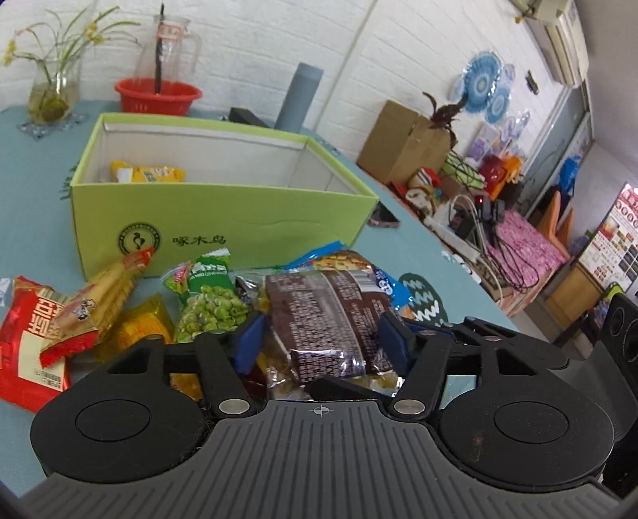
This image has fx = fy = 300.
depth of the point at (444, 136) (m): 0.90
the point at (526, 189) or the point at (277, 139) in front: point at (277, 139)
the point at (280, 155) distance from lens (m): 0.39
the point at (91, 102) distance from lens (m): 0.44
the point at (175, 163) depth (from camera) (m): 0.32
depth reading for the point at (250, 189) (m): 0.22
